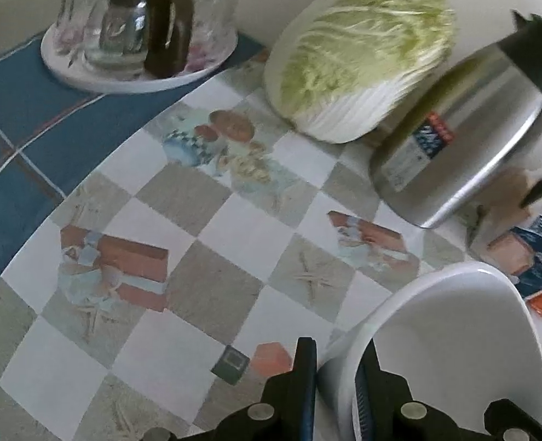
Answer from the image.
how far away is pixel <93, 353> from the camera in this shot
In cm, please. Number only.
19.4
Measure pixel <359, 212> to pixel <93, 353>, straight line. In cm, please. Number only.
28.2
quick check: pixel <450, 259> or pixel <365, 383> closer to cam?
pixel <365, 383>
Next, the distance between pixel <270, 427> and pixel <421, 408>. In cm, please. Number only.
3.8
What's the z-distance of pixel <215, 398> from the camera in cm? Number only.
20.4
